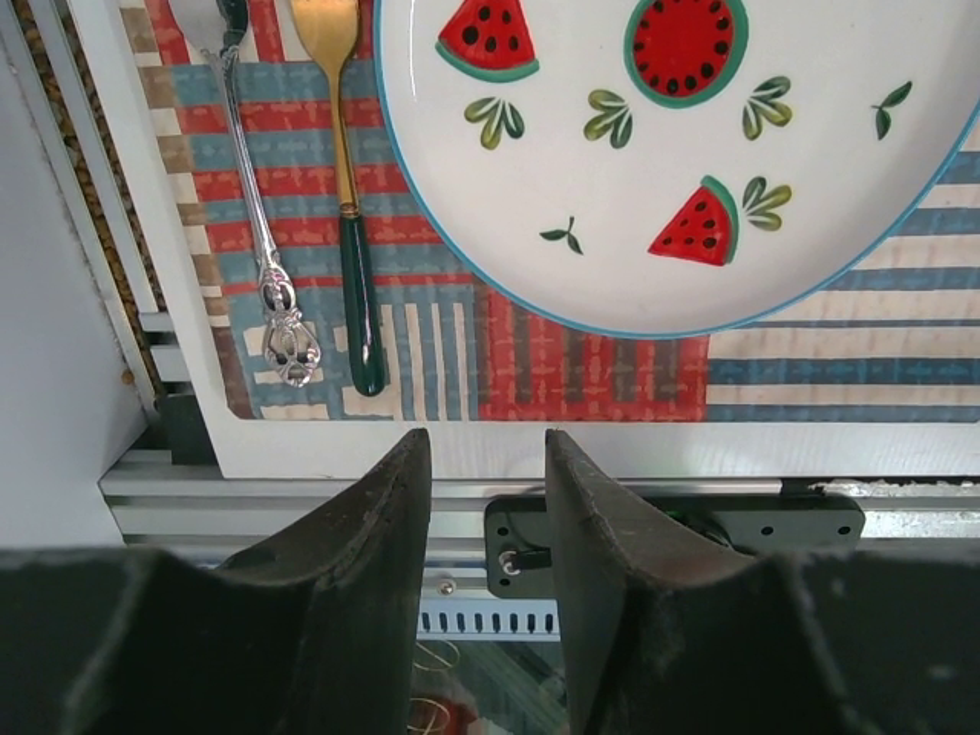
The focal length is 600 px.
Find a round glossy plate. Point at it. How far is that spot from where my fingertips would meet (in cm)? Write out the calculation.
Where the fingertips would meet: at (485, 443), depth ≈ 14.9 cm
Round glossy plate: at (665, 167), depth ≈ 22.6 cm
Forward = object depth − fingertip depth = 22.6 − 14.9 = 7.7 cm
Right of the fingertips ≈ 6.7 cm
Down from the fingertips ≈ -9.5 cm
Total distance = √(forward² + right² + down²) = √(7.7² + 6.7² + (-9.5)²) = 13.9 cm
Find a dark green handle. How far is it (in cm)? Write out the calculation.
Location: (365, 351)
Opposite edges: (349, 217), (371, 395)
Size in pixels = √((371 − 349)² + (395 − 217)²) = 179 px
Real size ≈ 8.0 cm
Distance from the camera = focal length × real size ÷ size in pixels = 600 × 8.0 ÷ 179 = 26.8 cm
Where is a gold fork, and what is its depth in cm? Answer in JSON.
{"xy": [328, 39], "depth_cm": 21.2}
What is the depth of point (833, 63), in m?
0.21
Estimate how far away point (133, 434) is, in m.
0.36
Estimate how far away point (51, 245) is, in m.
0.30
